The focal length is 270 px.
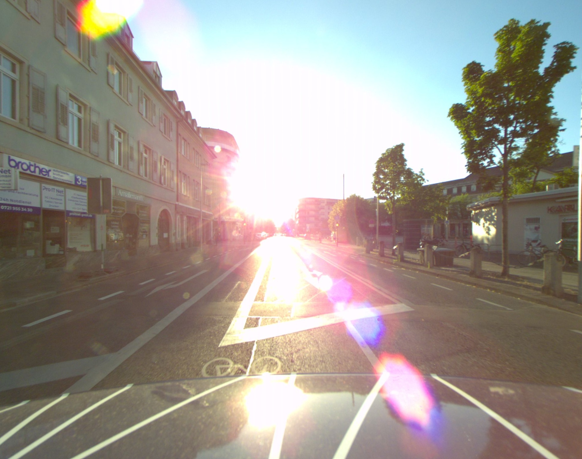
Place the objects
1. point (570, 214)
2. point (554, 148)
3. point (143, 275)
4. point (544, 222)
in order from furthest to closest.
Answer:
point (554, 148)
point (544, 222)
point (570, 214)
point (143, 275)

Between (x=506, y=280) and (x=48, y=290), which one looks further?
(x=506, y=280)

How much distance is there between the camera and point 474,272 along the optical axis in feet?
29.6

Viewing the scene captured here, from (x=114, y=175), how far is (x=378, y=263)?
14.8 meters

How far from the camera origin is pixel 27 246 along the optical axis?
12.0 metres

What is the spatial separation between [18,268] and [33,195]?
2496mm

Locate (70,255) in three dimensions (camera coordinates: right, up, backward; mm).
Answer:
(-9160, -1113, -11402)

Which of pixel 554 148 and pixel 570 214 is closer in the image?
pixel 570 214

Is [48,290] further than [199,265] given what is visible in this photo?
No

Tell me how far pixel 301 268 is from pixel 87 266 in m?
9.29

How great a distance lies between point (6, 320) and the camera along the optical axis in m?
5.46

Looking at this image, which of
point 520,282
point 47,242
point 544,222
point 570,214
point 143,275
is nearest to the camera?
point 520,282

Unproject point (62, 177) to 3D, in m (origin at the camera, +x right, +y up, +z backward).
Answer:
(-8.66, 1.97, -10.50)

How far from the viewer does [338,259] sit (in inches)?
655

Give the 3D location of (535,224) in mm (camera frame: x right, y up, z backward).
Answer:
(15525, 298, -17156)

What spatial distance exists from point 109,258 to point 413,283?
44.9 ft

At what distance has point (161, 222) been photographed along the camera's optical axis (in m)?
20.1

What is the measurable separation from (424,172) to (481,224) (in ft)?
26.0

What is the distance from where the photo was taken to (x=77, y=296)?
747 cm

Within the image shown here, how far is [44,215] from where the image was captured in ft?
35.0

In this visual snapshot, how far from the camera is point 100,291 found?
8.15 m

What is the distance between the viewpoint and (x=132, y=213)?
15.7 metres

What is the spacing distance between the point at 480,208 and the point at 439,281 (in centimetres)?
1700
